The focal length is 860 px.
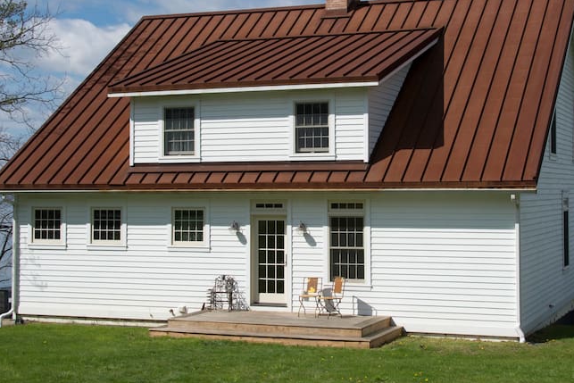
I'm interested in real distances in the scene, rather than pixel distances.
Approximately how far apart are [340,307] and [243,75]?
17.3 feet

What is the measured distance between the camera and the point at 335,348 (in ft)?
51.1

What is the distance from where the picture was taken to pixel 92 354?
15301 millimetres

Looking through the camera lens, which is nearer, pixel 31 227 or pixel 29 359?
pixel 29 359

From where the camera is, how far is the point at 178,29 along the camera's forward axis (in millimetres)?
24683

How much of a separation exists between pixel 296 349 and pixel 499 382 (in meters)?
4.24

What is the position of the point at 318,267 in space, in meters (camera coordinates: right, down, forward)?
(0.64, 1.55, 17.76)

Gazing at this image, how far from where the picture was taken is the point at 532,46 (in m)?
18.9

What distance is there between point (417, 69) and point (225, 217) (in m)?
5.51

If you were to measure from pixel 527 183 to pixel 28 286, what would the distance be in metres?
11.7

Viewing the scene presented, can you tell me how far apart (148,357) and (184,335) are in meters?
2.34

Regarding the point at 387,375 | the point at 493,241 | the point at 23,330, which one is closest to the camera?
the point at 387,375

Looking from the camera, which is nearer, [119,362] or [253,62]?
[119,362]

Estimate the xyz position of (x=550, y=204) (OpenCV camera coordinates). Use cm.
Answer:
(590, 31, 1905)

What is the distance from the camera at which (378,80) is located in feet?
54.8

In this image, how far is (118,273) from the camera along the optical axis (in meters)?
19.6

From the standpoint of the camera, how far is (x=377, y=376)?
12897 mm

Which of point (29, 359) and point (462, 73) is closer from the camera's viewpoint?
point (29, 359)

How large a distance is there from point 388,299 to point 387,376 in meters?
4.22

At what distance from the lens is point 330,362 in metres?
14.0

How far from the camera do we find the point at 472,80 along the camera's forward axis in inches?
732

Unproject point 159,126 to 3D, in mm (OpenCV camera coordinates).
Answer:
(-2812, -1445, 19200)

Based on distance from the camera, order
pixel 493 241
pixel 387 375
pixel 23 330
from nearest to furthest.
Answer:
pixel 387 375 → pixel 493 241 → pixel 23 330
